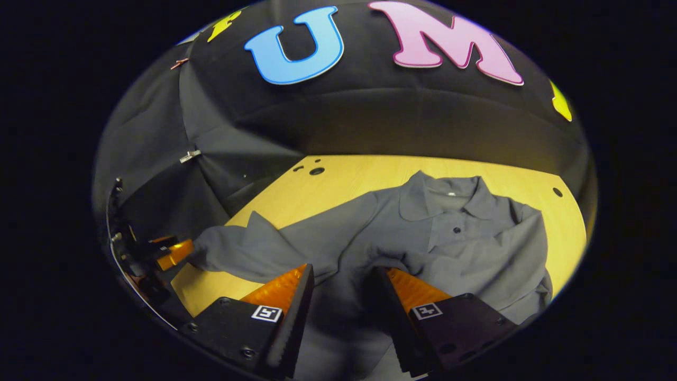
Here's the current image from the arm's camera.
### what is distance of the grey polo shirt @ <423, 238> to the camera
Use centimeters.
About 27.3 cm

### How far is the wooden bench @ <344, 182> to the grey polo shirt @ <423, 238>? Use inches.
About 11.1 in

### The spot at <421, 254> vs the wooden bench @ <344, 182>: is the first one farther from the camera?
Nope

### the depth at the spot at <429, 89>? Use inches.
About 12.0 in

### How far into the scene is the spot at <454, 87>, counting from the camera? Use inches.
About 10.5 in

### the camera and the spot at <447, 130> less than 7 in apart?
Nope

